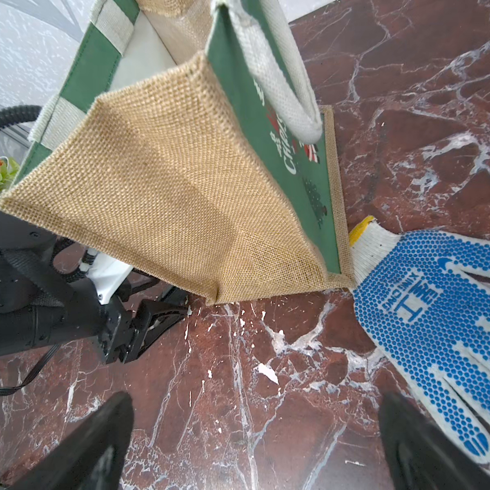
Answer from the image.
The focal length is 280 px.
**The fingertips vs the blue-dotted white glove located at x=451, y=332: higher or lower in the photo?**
lower

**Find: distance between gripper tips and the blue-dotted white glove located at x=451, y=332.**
around 23 centimetres

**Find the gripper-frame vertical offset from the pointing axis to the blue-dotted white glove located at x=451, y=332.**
down: 8 centimetres

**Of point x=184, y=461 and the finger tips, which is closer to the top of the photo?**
the finger tips

